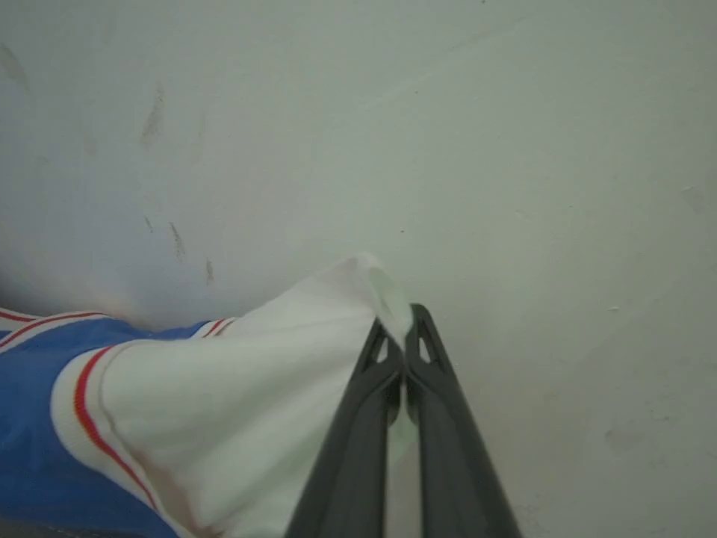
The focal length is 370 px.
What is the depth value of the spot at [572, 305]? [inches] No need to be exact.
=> 6 in
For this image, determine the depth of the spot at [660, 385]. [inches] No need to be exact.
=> 7 in
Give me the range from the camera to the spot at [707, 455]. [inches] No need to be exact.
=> 8 in
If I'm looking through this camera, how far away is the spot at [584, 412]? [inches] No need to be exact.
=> 8 in
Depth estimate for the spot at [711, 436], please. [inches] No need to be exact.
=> 7 in
